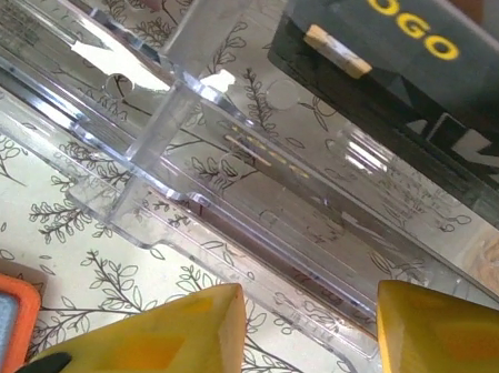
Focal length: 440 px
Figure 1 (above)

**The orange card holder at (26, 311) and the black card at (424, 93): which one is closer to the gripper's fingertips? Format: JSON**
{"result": "black card"}

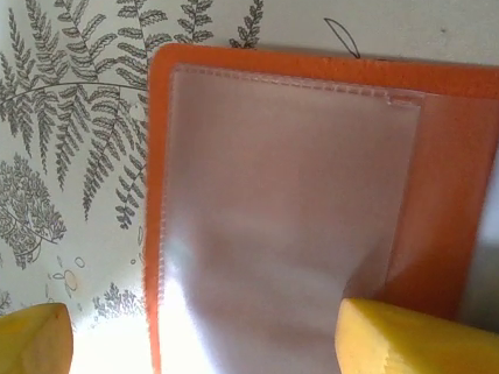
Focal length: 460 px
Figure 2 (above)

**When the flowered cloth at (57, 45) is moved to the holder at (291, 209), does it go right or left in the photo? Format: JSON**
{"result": "right"}

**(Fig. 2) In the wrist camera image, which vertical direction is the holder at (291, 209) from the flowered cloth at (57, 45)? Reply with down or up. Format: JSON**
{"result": "down"}

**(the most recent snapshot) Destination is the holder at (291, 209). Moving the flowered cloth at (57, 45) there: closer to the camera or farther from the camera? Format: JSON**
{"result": "closer"}

